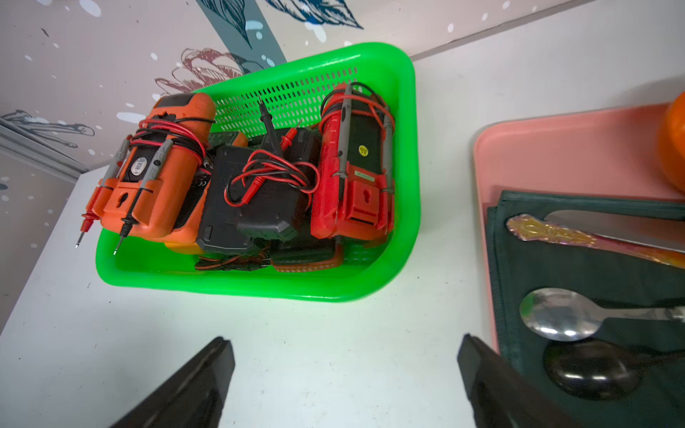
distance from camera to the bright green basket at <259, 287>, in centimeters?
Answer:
19.7
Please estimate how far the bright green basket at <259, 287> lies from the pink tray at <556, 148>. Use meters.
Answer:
0.327
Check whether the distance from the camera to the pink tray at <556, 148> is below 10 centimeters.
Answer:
nope
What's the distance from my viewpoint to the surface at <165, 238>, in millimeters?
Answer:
270
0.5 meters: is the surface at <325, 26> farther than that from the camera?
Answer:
nope
